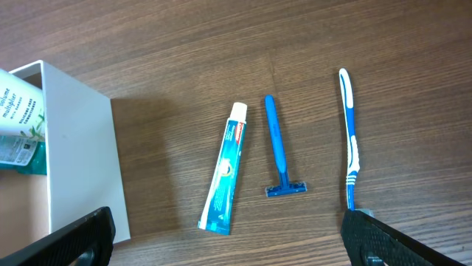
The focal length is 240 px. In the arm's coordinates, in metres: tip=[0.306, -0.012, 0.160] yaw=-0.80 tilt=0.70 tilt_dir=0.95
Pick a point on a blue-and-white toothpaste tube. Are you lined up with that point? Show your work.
Blue-and-white toothpaste tube: pixel (214, 222)
Going straight down, the gripper lands at: (257, 204)
Offset right in the image ≈ -0.046 m
Offset up in the image ≈ -0.019 m
Image right, in the arm's axes = (cos(yaw), sin(yaw)) = (cos(-0.80), sin(-0.80)) = (0.697, -0.717)
Image up, in the arm's axes = (-sin(yaw), cos(yaw)) = (0.717, 0.697)
Move = offset right × image right + offset up × image up = -0.046 × (0.697, -0.717) + (-0.019) × (0.717, 0.697) = (-0.046, 0.020) m
Goal = tip + move = (0.306, -0.012) + (-0.046, 0.020) = (0.260, 0.008) m
Length of the move = √((-0.046)² + 0.020²) = 0.050 m
Lined up (within 0.02 m)? 0.050 ≥ 0.02, so no
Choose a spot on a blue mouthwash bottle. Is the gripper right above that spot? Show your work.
Blue mouthwash bottle: pixel (22, 151)
Going straight down, the gripper lands at: (257, 204)
Offset right in the image ≈ -0.262 m
Offset up in the image ≈ 0.055 m
Image right, in the arm's axes = (cos(yaw), sin(yaw)) = (cos(-0.80), sin(-0.80)) = (0.697, -0.717)
Image up, in the arm's axes = (-sin(yaw), cos(yaw)) = (0.717, 0.697)
Move = offset right × image right + offset up × image up = -0.262 × (0.697, -0.717) + 0.055 × (0.717, 0.697) = (-0.143, 0.226) m
Goal = tip + move = (0.306, -0.012) + (-0.143, 0.226) = (0.163, 0.214) m
Length of the move = √((-0.143)² + 0.226²) = 0.267 m
Lined up (within 0.02 m)? 0.267 ≥ 0.02, so no
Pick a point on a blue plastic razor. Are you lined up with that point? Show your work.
Blue plastic razor: pixel (287, 188)
Going straight down, the gripper lands at: (257, 204)
Offset right in the image ≈ 0.032 m
Offset up in the image ≈ 0.017 m
Image right, in the arm's axes = (cos(yaw), sin(yaw)) = (cos(-0.80), sin(-0.80)) = (0.697, -0.717)
Image up, in the arm's axes = (-sin(yaw), cos(yaw)) = (0.717, 0.697)
Move = offset right × image right + offset up × image up = 0.032 × (0.697, -0.717) + 0.017 × (0.717, 0.697) = (0.034, -0.011) m
Goal = tip + move = (0.306, -0.012) + (0.034, -0.011) = (0.340, -0.023) m
Length of the move = √(0.034² + (-0.011)²) = 0.036 m
Lined up (within 0.02 m)? 0.036 ≥ 0.02, so no
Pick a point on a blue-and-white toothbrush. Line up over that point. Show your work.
Blue-and-white toothbrush: pixel (346, 88)
Going straight down, the gripper lands at: (257, 204)
Offset right in the image ≈ 0.101 m
Offset up in the image ≈ 0.125 m
Image right, in the arm's axes = (cos(yaw), sin(yaw)) = (cos(-0.80), sin(-0.80)) = (0.697, -0.717)
Image up, in the arm's axes = (-sin(yaw), cos(yaw)) = (0.717, 0.697)
Move = offset right × image right + offset up × image up = 0.101 × (0.697, -0.717) + 0.125 × (0.717, 0.697) = (0.160, 0.015) m
Goal = tip + move = (0.306, -0.012) + (0.160, 0.015) = (0.466, 0.003) m
Length of the move = √(0.160² + 0.015²) = 0.161 m
Lined up to begin with (within 0.02 m)? 0.161 ≥ 0.02, so no
